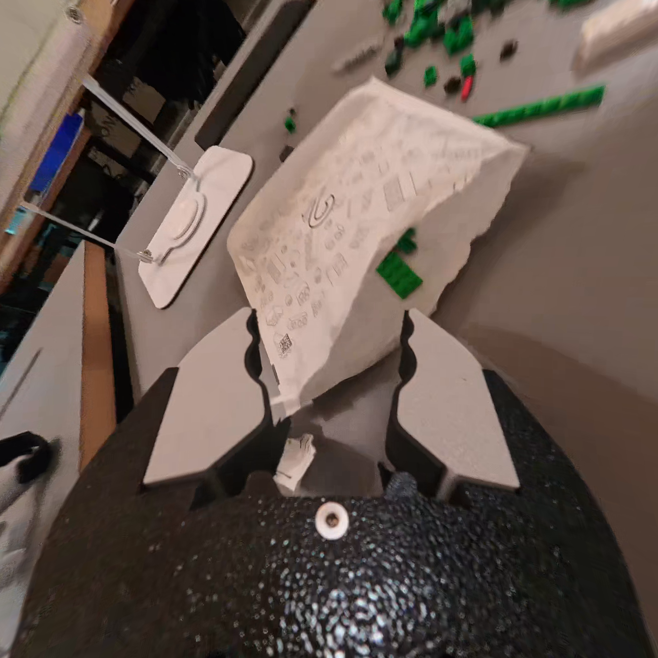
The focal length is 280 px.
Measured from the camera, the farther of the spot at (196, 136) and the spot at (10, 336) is the spot at (10, 336).
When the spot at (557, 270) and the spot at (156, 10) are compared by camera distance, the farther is the spot at (156, 10).
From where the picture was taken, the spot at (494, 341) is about 14 centimeters away.
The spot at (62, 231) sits 139 centimeters from the camera.
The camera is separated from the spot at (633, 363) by 11 centimeters.
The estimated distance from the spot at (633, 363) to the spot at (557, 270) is 5 centimeters.
